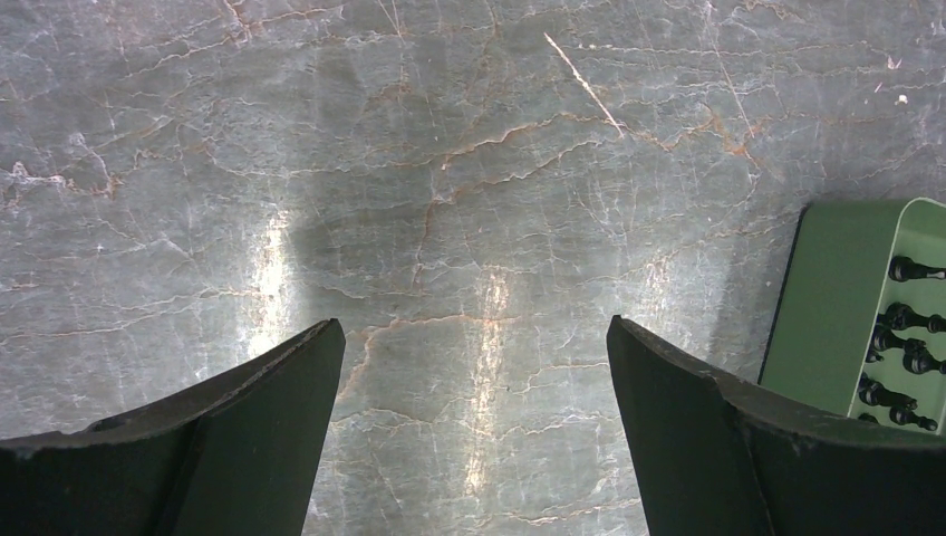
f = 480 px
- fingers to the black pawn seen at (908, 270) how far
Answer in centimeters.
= 34.0
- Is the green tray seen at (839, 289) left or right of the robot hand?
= right
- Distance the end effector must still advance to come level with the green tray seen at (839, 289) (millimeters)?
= 84
